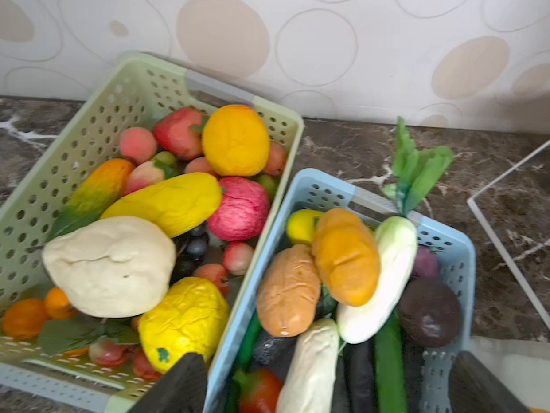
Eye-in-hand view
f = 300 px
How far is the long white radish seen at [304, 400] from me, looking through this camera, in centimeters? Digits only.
23.6
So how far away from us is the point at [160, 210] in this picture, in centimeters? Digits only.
28.6
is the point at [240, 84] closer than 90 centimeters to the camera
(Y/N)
Y
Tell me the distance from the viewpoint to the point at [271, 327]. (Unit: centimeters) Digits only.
26.3
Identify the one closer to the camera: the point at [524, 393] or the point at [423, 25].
point at [524, 393]
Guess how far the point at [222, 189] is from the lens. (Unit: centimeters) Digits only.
30.4
